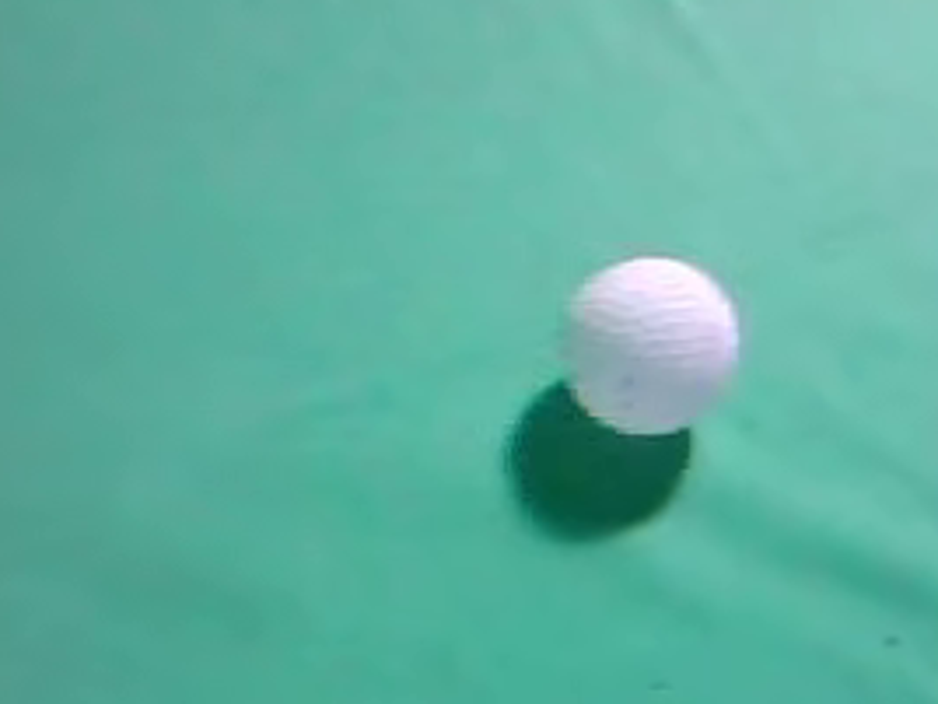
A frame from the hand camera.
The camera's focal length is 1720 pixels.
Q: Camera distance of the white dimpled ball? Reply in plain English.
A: Somewhere near 0.370 meters.
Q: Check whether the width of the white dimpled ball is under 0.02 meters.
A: No.
